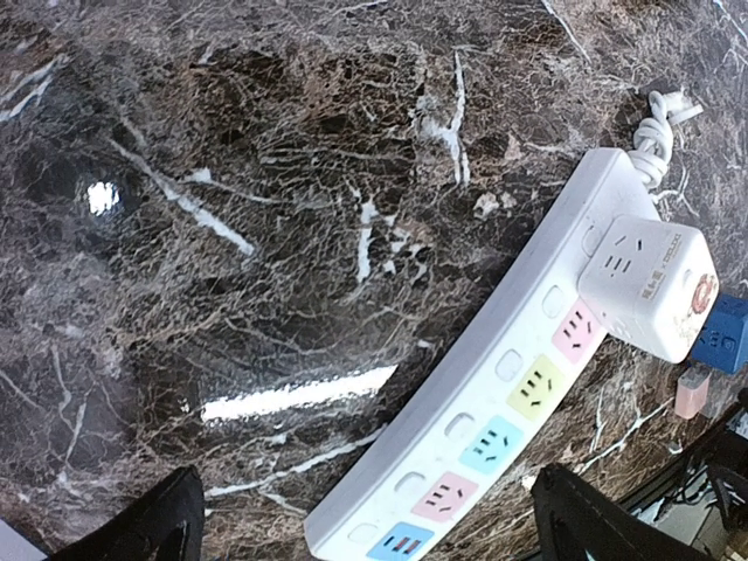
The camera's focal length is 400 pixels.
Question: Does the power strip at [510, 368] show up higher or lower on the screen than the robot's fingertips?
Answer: higher

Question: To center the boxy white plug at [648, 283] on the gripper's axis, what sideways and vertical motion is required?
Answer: right by 13.1 centimetres, then up by 2.3 centimetres

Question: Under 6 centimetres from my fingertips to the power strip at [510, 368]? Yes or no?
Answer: no

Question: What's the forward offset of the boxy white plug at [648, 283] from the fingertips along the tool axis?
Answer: 8.1 centimetres

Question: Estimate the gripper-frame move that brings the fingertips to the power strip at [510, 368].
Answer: right by 7.4 centimetres, then down by 3.6 centimetres, then forward by 10.1 centimetres

